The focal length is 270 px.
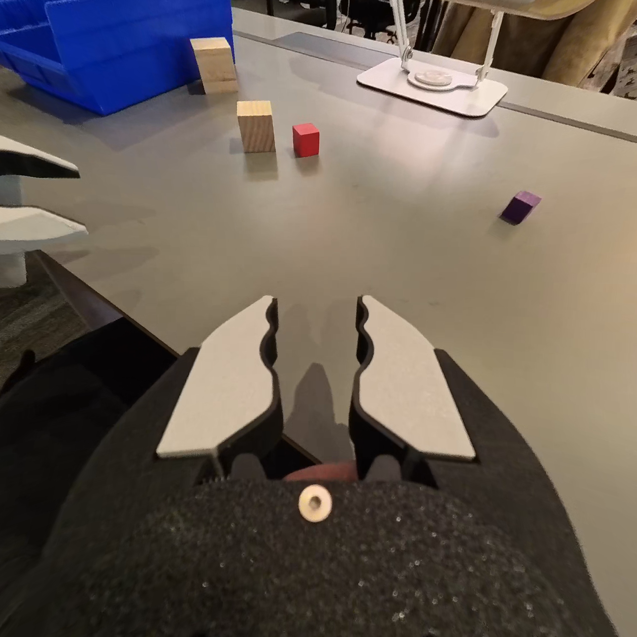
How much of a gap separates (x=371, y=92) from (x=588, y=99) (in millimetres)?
371

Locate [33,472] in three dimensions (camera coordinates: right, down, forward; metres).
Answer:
(-0.267, 0.144, 0.250)

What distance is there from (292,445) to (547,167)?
1.426 feet

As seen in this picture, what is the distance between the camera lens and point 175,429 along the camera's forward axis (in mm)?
66

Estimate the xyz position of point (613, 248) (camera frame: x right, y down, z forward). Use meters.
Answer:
(0.283, -0.067, 0.256)

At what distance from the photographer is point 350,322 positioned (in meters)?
0.203

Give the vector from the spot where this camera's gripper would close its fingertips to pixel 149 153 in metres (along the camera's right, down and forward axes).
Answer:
(-0.200, -0.186, 0.174)

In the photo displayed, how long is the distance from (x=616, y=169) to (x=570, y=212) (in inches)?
5.44

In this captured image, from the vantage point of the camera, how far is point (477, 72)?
1.424ft

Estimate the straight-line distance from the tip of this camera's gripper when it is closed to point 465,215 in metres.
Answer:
0.225

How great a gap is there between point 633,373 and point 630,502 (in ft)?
0.297

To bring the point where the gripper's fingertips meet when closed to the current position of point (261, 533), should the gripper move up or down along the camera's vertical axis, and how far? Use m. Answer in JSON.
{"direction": "down", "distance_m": 0.046}

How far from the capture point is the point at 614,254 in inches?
9.89

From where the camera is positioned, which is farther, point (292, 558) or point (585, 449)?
point (585, 449)

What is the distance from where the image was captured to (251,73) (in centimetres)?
46.5

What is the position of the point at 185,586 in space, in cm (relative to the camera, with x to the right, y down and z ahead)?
(-2.0, 4.0, 4.0)

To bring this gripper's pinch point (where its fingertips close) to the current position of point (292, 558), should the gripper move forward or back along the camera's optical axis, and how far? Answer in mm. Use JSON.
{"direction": "back", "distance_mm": 101}

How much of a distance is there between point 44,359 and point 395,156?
19.71 inches

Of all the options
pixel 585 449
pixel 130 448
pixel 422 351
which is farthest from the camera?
pixel 585 449

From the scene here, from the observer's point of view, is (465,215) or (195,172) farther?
(195,172)

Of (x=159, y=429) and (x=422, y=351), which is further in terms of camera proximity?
(x=422, y=351)

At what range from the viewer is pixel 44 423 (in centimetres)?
27.4

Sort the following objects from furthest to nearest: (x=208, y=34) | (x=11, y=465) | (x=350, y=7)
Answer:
(x=350, y=7) > (x=208, y=34) > (x=11, y=465)

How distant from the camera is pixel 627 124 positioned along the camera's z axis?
405 millimetres

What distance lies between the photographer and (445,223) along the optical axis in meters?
0.269

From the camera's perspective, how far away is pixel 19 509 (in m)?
0.233

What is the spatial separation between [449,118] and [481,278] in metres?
0.318
